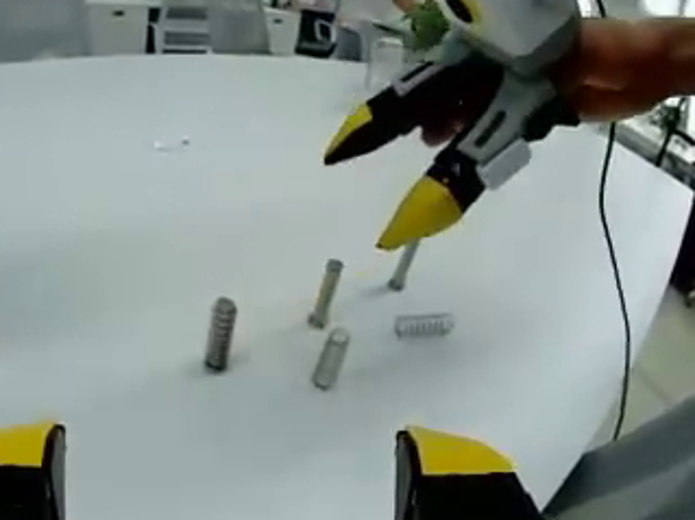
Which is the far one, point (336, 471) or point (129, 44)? It would be point (129, 44).
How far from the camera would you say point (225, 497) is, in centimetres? About 22.3 cm.
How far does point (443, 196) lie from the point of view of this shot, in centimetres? About 24.0 cm from the camera.
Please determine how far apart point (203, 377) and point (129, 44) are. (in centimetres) I get 297.2 cm.
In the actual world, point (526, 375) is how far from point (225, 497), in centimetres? About 26.9 cm apart.
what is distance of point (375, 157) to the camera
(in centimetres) It's roughly 71.1 cm from the lens.
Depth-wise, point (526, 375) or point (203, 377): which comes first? The nearer one is point (203, 377).
